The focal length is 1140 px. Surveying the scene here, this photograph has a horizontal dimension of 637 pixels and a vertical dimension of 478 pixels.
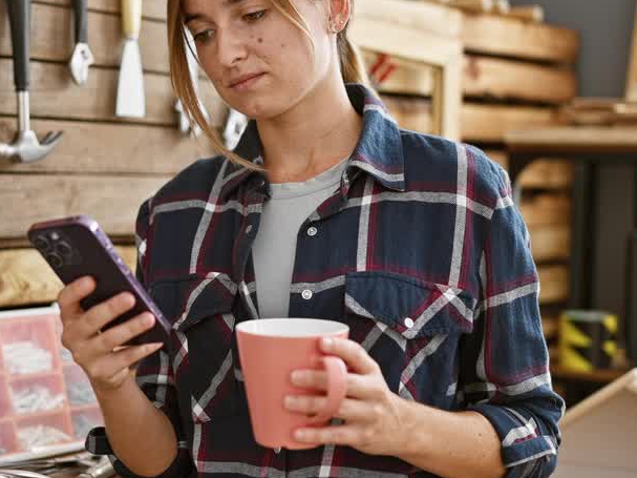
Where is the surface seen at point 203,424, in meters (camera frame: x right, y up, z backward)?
(-0.14, -0.23, -1.41)

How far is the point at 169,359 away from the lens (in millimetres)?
1465

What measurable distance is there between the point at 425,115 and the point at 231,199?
1704mm

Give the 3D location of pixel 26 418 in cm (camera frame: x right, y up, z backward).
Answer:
(-47, -29, -185)

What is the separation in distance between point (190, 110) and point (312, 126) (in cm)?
17

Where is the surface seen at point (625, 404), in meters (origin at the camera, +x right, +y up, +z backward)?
(0.59, -0.32, -2.21)

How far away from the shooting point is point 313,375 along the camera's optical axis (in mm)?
1077

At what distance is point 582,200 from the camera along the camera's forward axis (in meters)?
3.67

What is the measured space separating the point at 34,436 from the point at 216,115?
746 mm

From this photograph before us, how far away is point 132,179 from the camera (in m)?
2.11

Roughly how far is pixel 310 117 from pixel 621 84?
251 centimetres

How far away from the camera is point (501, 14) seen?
3.39m

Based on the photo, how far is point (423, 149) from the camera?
55.7 inches

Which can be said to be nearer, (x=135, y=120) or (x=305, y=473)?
(x=305, y=473)

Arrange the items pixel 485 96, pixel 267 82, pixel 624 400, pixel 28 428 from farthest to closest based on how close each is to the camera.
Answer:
pixel 485 96, pixel 624 400, pixel 28 428, pixel 267 82

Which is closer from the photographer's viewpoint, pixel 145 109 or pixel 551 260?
pixel 145 109

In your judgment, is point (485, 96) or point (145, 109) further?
point (485, 96)

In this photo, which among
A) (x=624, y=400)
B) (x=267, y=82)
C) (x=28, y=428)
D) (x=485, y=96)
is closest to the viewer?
(x=267, y=82)

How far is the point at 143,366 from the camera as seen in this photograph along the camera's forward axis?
1470 mm

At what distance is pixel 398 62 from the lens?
2951 mm

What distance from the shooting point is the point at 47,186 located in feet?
6.49

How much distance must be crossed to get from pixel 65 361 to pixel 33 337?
69mm

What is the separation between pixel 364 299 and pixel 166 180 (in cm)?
93
